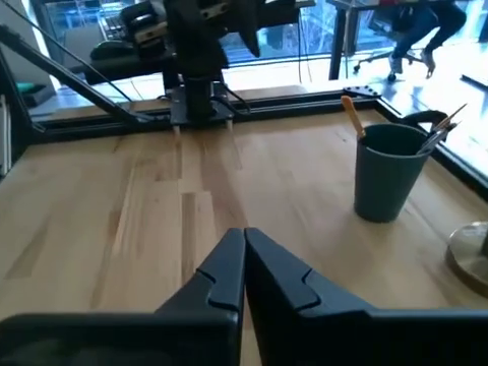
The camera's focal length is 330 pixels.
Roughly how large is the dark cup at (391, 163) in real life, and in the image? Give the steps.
Physical size ≈ 12.2 cm
Endpoints: (388, 221), (394, 124)
Apparent size = √((394 - 388)² + (221 - 124)²) = 97 px
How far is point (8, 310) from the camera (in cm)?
35.3
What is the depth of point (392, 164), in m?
0.357
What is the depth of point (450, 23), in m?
2.723
